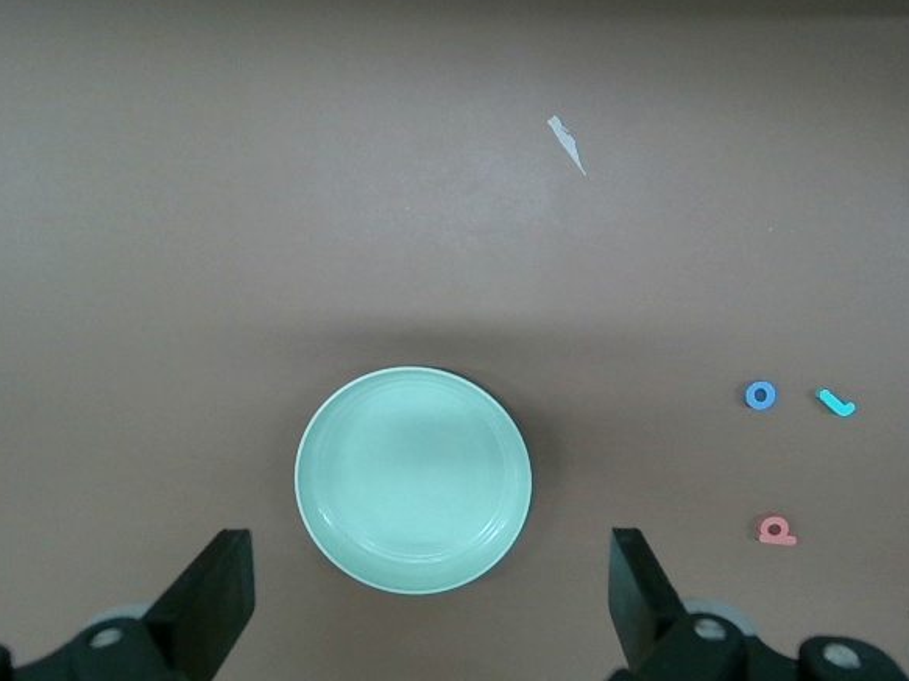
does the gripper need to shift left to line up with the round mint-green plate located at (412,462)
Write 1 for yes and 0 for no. 1
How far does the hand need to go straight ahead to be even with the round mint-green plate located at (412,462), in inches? 13.8 in.
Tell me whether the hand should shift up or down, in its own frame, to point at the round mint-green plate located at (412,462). Down.
